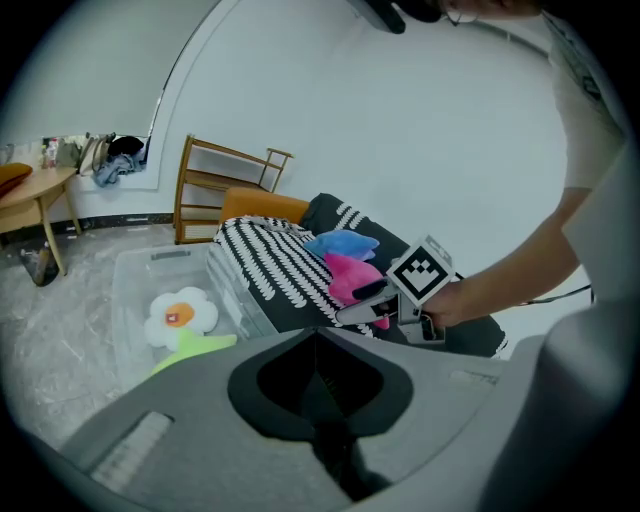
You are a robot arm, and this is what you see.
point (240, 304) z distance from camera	53 cm
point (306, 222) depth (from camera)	105 cm
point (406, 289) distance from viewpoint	17 cm
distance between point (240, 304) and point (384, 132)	134 cm
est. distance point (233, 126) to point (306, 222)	98 cm
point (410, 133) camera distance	74 cm
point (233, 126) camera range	86 cm
